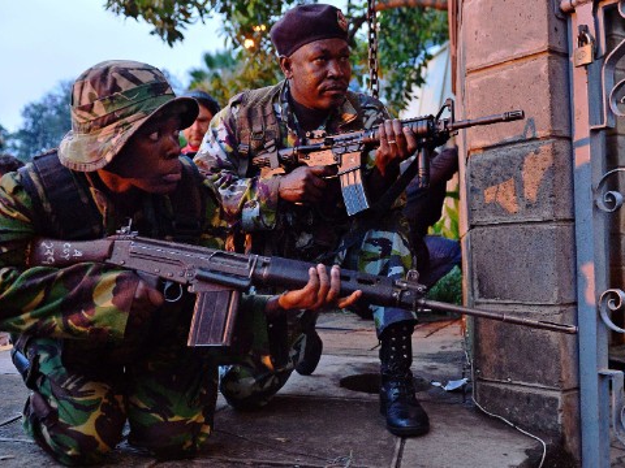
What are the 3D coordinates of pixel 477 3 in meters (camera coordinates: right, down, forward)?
(0.63, -0.88, 2.50)

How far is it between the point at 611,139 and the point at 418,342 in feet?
6.48

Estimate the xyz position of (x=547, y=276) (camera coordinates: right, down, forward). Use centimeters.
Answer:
(82, 15, 229)

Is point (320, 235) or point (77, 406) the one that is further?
point (320, 235)

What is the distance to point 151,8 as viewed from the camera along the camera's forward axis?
6568 mm

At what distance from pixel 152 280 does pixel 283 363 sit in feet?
1.84

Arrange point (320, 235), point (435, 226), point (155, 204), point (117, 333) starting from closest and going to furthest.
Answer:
1. point (117, 333)
2. point (155, 204)
3. point (320, 235)
4. point (435, 226)

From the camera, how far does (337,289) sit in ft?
6.72

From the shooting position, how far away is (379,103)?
3219mm

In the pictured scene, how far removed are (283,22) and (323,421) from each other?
182cm

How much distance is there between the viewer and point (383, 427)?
2.41 meters

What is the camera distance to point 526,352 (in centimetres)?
237

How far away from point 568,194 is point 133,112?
1.50m

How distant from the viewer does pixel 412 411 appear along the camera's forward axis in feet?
7.70

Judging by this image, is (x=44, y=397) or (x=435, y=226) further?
(x=435, y=226)

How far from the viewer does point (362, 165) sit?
2.79m

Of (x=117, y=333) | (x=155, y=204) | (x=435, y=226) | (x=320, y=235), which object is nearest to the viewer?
(x=117, y=333)

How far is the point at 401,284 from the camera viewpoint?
205 centimetres

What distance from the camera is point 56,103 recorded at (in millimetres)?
62934

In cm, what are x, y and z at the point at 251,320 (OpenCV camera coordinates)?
(-21, 30, 225)

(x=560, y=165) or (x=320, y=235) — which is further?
(x=320, y=235)

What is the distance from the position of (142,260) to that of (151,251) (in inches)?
1.6

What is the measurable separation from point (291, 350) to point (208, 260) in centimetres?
77
